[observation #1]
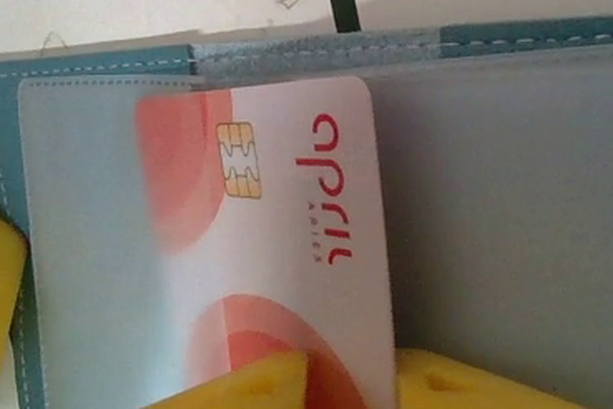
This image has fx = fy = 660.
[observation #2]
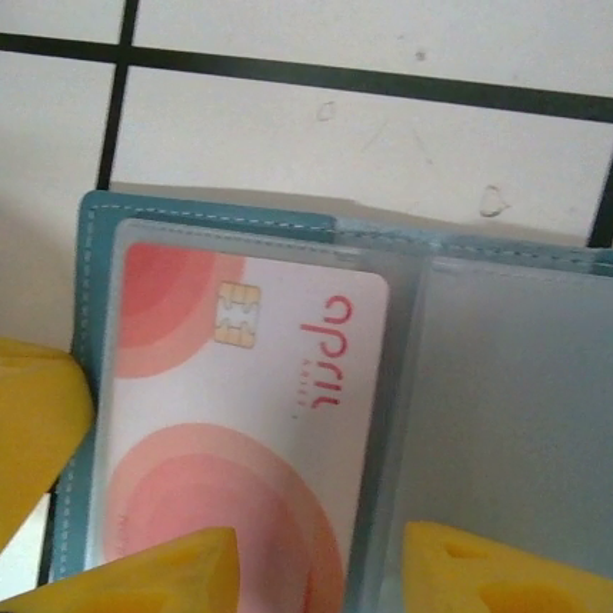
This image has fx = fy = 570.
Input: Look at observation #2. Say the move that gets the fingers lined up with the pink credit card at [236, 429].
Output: Move 15 mm to the left and 13 mm up to align with the pink credit card at [236, 429].
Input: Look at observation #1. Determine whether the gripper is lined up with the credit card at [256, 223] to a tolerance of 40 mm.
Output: Yes.
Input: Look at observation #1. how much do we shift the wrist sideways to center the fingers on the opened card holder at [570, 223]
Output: 25 mm to the right to line up with the opened card holder at [570, 223].
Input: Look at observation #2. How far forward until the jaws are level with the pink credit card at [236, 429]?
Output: 19 mm.
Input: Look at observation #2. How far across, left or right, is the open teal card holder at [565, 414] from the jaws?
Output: Approximately 39 mm to the right.
